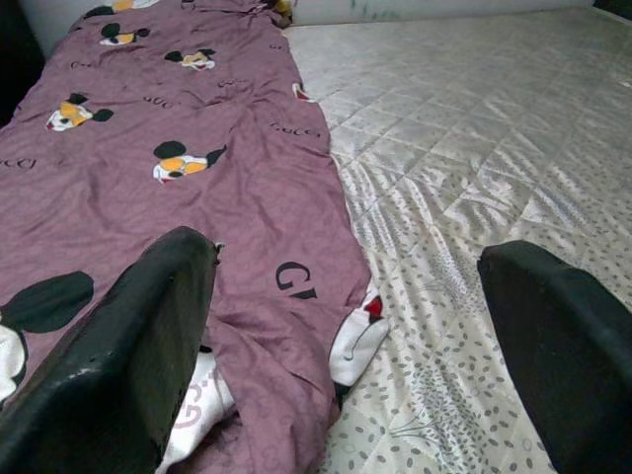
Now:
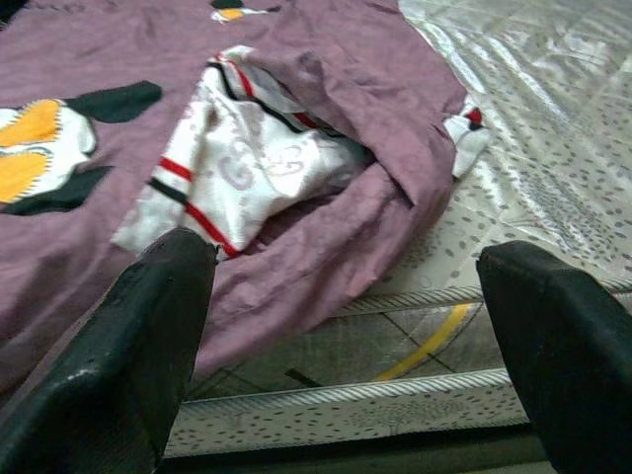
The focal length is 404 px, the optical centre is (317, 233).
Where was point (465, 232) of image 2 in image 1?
[356, 447]
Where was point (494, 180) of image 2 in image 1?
[390, 375]
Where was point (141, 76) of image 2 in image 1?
[78, 262]
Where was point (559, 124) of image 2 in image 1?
[458, 296]
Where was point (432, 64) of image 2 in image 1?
[342, 243]
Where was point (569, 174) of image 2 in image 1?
[458, 363]
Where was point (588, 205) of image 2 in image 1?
[470, 404]
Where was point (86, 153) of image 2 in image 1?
[15, 379]
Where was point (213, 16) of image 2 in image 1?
[155, 170]
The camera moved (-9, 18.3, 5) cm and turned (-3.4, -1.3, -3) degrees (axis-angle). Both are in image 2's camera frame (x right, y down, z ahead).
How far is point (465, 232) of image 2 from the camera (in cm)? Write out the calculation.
Same point in image 1: (356, 447)
Lens distortion: small
With the camera's turn undone = (356, 447) rotated by (3.4, 1.3, 3) degrees = (354, 420)
Disparity in y = 420 - 232 = 188 px
Pixels from centre = 420 - 233 = 187 px
Depth = (focal length · move down - pixels from centre · move ahead) / disparity = (404 · 18.3 - 187 · 5) / 188 = (7393.2 - 935) / 188 = 6458.2 / 188 = 34.4 cm
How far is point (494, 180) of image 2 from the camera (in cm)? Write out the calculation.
Same point in image 1: (390, 375)
Lens distortion: small
With the camera's turn undone = (390, 375) rotated by (3.4, 1.3, 3) degrees = (391, 353)
Disparity in y = 353 - 180 = 173 px
Pixels from centre = 353 - 233 = 120 px
Depth = (focal length · move down - pixels from centre · move ahead) / disparity = (404 · 18.3 - 120 · 5) / 173 = (7393.2 - 600) / 173 = 6793.2 / 173 = 39.3 cm
